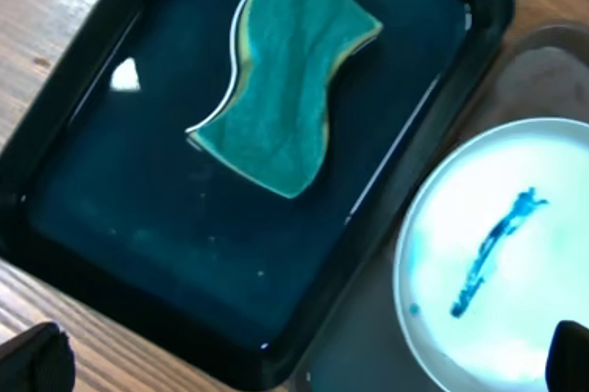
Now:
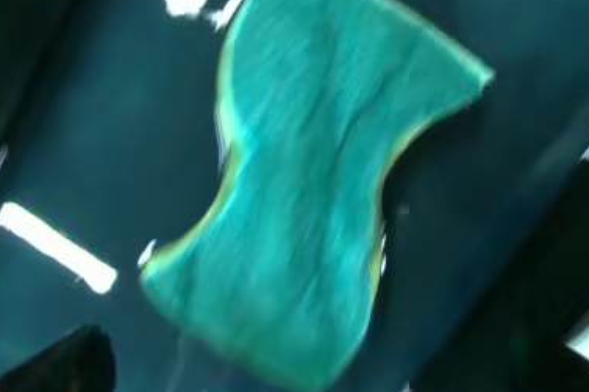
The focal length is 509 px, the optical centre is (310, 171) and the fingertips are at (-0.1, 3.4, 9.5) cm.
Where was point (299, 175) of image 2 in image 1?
[286, 70]
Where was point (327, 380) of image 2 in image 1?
[299, 192]
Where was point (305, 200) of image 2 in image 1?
[288, 86]
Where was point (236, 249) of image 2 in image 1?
[249, 113]
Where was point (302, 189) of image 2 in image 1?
[287, 78]
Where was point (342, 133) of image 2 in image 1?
[307, 50]
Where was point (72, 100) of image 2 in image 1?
[154, 37]
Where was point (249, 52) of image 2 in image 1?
[261, 2]
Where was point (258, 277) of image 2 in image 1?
[261, 128]
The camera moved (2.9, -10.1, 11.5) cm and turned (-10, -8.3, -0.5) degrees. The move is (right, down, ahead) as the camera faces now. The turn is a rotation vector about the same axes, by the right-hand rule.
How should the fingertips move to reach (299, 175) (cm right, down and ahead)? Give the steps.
Match in image 1: (286, 70)
Lens distortion: small
With the camera's turn undone = (286, 70) rotated by (10, 8.3, 0.5) degrees = (362, -27)
Parallax in y = -27 - 175 = -202 px
Pixels from centre = -27 - 171 = -198 px
Depth = (focal length * move down - pixels from centre * move ahead) / parallax = (509 * (-10.1) - (-198) * 11.5) / (-202) = (-5140.9 - (-2277)) / (-202) = -2863.9 / (-202) = 14.2 cm
Right of the camera = (x - centre x) * depth / focal length = (299 - 310) * 14.2 / 509 = -0.3 cm
Down from the camera = (y - centre y) * depth / focal length = (175 - 171) * 14.2 / 509 = 0.1 cm
Offset = (right, down, depth) - fingertips = (-0.3, 0.1, 14.2) - (-0.1, 3.4, 9.5) = (-0.2, -3.3, 4.7) cm
Is that point where the fingertips would close? no
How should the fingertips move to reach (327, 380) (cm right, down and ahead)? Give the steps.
Match in image 1: (299, 192)
Lens distortion: small
With the camera's turn undone = (299, 192) rotated by (10, 8.3, 0.5) degrees = (374, 103)
Parallax in y = 103 - 380 = -277 px
Pixels from centre = 103 - 171 = -68 px
Depth = (focal length * move down - pixels from centre * move ahead) / parallax = (509 * (-10.1) - (-68) * 11.5) / (-277) = (-5140.9 - (-782)) / (-277) = -4358.9 / (-277) = 15.7 cm
Right of the camera = (x - centre x) * depth / focal length = (327 - 310) * 15.7 / 509 = 0.5 cm
Down from the camera = (y - centre y) * depth / focal length = (380 - 171) * 15.7 / 509 = 6.4 cm
Offset = (right, down, depth) - fingertips = (0.5, 6.4, 15.7) - (-0.1, 3.4, 9.5) = (0.6, 3.0, 6.2) cm
Is that point where the fingertips would close? no
